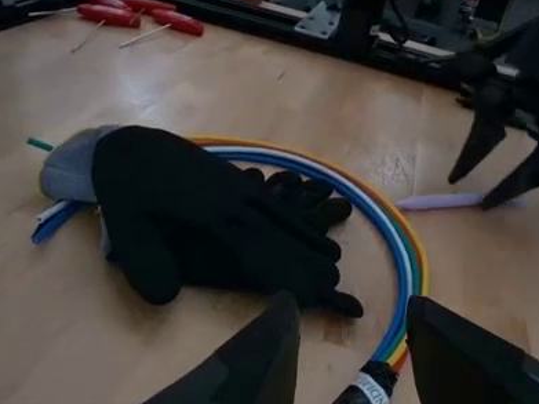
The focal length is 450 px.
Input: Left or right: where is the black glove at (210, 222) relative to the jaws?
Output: left
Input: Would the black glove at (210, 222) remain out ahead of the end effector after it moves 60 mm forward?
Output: yes
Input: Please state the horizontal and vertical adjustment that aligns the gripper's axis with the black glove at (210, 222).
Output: 67 mm to the left / 23 mm down
